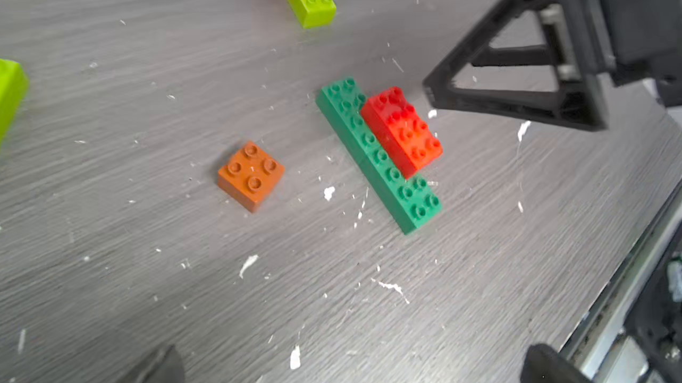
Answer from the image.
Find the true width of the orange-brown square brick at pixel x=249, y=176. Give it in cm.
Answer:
3.3 cm, roughly.
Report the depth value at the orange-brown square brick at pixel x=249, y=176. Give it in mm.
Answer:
233 mm, roughly.
